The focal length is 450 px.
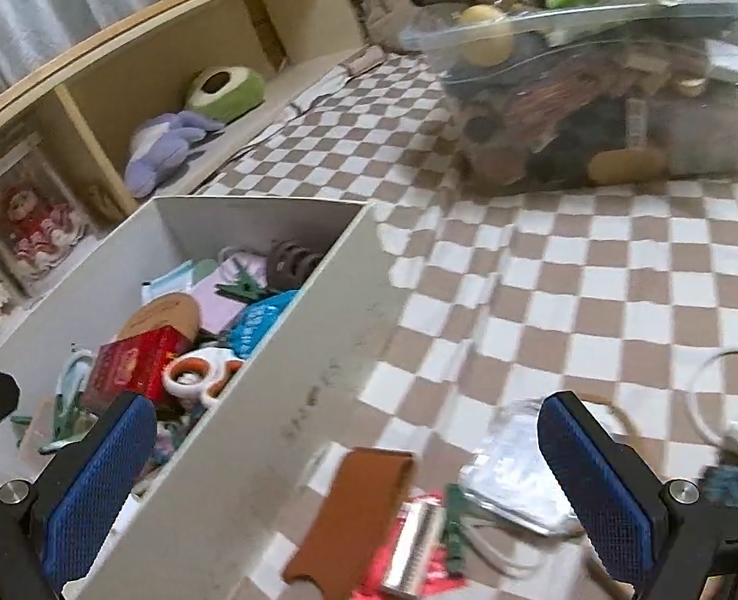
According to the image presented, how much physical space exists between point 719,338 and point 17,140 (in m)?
0.834

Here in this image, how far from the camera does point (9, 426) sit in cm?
31.0

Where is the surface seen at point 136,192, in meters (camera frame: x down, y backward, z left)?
(-0.168, -0.650, 0.374)

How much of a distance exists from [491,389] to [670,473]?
13.9 cm

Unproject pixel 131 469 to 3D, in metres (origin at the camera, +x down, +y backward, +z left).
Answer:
(0.041, -0.090, 0.054)

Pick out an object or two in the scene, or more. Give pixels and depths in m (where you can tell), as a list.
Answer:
- white container [287,391]: 0.256 m
- clear pouch [514,480]
- brown leather sleeve [352,516]: 0.246 m

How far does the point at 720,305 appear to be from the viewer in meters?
0.270

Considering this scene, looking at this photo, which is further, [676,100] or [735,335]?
[676,100]

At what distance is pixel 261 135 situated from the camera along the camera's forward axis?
2.504ft

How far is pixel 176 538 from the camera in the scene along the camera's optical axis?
0.626ft

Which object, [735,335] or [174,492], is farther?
[735,335]

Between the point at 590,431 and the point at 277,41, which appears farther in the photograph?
the point at 277,41

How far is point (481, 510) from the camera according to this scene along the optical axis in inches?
9.49

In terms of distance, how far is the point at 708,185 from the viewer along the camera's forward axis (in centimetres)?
36.3

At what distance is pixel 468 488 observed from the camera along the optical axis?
24.5 centimetres

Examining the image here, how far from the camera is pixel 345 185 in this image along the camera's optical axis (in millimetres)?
574

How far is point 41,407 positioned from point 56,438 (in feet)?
0.200

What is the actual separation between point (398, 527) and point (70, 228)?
642 millimetres
